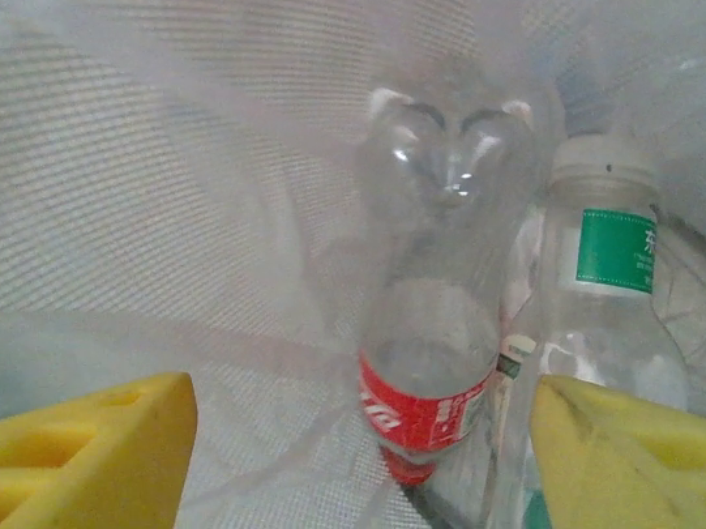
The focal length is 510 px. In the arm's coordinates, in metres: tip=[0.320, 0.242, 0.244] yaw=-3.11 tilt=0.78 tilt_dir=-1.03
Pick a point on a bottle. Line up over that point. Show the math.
Bottle: pixel (422, 405)
Going straight down, the gripper lands at: (501, 353)
Error right in the picture ≈ -0.031 m
Error up in the picture ≈ -0.021 m
Picture right, in the arm's axes = (cos(yaw), sin(yaw)) = (cos(-3.11), sin(-3.11)) = (-1.000, -0.032)
Picture up, in the arm's axes = (-sin(yaw), cos(yaw)) = (0.032, -1.000)
Move = error right × picture right + error up × picture up = -0.031 × (-1.000, -0.032) + (-0.021) × (0.032, -1.000) = (0.030, 0.022) m
New position = tip + move = (0.320, 0.242) + (0.030, 0.022) = (0.350, 0.264) m
Length of the move = √(0.030² + 0.022²) = 0.037 m
Already lined up (within 0.02 m)? 0.037 ≥ 0.02, so no
